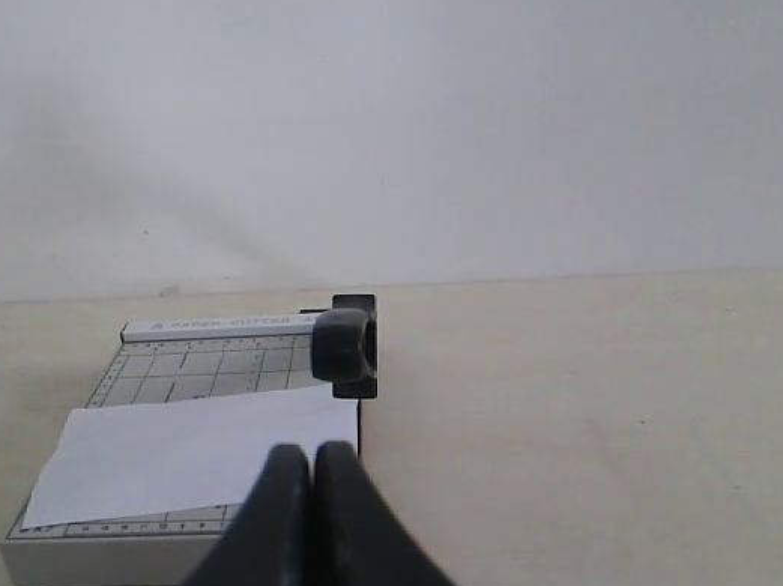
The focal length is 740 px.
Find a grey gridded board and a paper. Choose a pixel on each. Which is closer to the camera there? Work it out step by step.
Grey gridded board: at (199, 358), depth ≈ 53.0 cm
Paper: at (131, 460), depth ≈ 42.7 cm
Compare the depths: 42.7 < 53.0
Closer to the camera: paper
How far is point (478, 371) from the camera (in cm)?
54.8
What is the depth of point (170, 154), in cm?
65.4
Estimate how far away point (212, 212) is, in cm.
67.7
